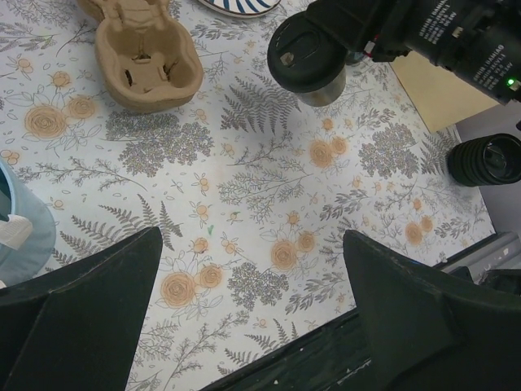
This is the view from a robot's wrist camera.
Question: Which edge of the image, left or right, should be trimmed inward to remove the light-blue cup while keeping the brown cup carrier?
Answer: left

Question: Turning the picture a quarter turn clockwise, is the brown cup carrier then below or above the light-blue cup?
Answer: below

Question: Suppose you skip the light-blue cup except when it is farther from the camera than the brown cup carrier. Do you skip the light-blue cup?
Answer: yes

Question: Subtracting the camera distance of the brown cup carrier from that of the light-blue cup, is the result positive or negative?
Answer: negative

